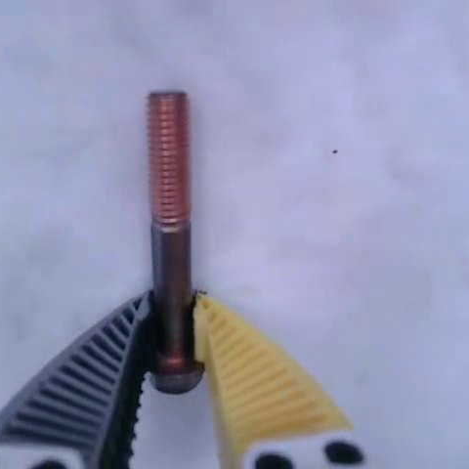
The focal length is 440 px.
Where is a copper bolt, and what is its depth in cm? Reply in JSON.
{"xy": [176, 373], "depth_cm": 11.7}
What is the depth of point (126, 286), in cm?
11.8
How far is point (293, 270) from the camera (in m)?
0.121
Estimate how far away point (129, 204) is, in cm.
11.0
